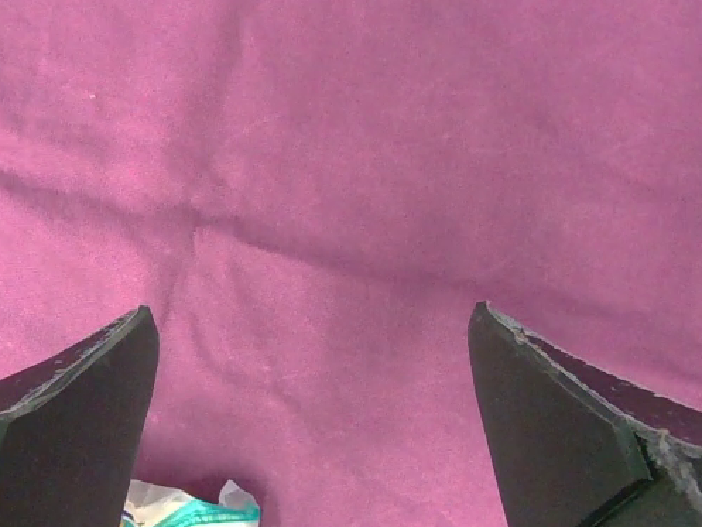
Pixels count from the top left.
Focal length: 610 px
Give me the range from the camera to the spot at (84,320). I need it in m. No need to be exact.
0.22 m.
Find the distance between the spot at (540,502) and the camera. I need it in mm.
106 mm.
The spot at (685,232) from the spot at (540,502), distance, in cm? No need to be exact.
16 cm.
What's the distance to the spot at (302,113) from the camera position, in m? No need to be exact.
0.22 m.
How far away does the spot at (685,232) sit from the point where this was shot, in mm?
226 mm.
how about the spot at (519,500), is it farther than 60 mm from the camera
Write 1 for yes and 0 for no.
1
